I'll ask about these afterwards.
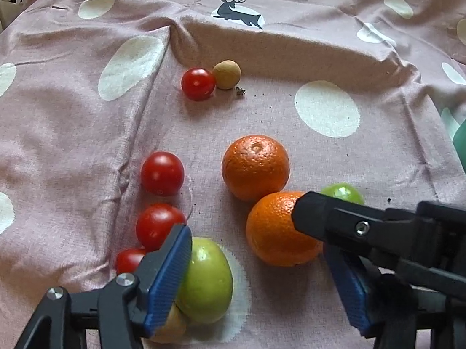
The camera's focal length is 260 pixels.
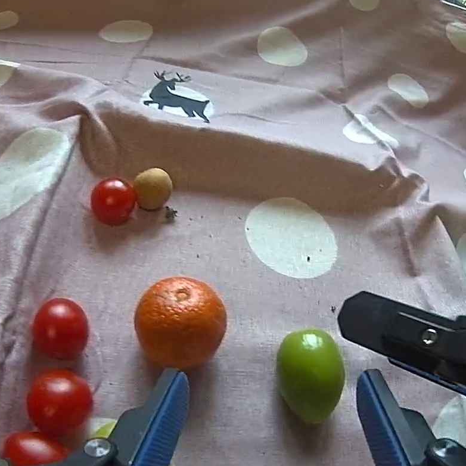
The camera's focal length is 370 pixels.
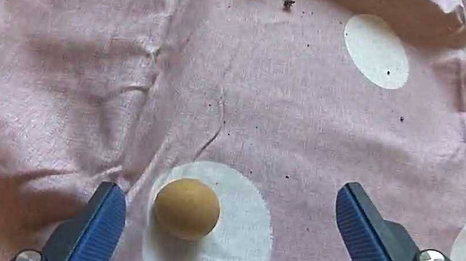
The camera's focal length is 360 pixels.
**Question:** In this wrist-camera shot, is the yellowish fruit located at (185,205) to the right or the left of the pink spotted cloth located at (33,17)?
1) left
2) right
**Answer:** 2)

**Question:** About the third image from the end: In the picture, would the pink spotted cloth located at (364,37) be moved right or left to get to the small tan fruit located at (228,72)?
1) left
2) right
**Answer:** 1)

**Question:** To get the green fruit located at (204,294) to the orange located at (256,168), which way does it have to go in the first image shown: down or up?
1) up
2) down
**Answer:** 1)

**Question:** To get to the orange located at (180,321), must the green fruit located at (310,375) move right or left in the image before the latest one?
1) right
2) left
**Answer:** 2)

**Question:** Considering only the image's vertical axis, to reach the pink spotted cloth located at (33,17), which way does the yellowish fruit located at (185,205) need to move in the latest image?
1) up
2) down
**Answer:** 1)

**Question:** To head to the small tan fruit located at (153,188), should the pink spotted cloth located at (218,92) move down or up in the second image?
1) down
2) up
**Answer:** 1)

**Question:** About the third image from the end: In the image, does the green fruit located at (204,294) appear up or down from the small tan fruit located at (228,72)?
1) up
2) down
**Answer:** 2)

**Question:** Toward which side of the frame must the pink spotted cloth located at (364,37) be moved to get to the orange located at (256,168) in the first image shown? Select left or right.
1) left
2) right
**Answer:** 1)

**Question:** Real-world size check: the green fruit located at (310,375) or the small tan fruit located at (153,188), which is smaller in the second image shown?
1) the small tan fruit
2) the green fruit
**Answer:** 1)

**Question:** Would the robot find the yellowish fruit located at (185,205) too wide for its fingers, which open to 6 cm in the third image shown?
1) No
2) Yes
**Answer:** 1)

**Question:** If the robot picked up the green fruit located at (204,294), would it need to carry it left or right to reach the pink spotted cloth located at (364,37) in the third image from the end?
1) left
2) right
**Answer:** 2)

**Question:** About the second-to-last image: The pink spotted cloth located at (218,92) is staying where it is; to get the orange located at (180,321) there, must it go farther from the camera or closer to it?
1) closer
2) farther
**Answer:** 2)

